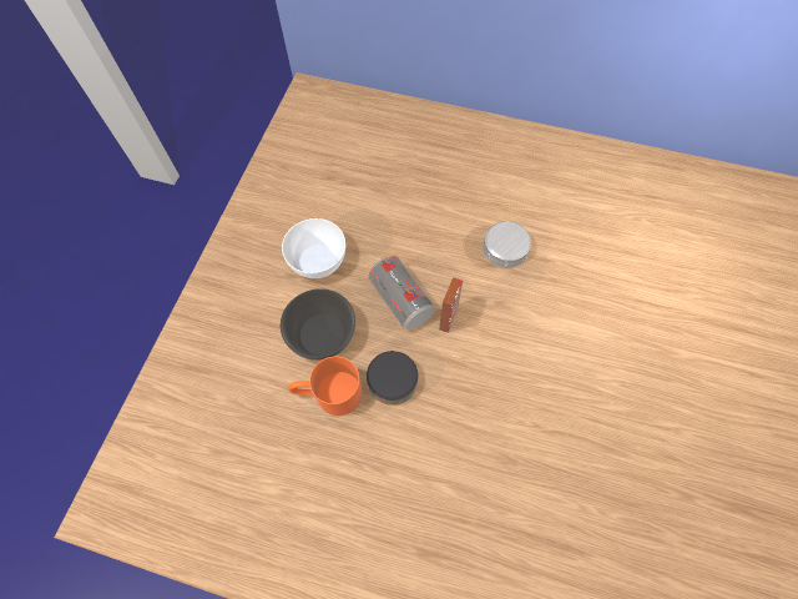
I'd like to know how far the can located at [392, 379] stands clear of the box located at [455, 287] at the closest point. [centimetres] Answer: 8.1 cm
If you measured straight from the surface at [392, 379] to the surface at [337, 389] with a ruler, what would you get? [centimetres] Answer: 9.8 cm
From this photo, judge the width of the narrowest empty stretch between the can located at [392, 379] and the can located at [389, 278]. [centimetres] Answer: 4.4 cm
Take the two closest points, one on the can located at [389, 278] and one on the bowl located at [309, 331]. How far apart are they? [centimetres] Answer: 5.8 cm
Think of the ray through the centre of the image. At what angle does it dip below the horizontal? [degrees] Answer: 64°
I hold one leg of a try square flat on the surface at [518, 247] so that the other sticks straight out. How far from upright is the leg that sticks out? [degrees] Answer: 1°
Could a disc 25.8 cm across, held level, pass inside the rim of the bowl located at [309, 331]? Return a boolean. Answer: False
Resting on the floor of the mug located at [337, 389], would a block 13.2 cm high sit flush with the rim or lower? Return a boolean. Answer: False
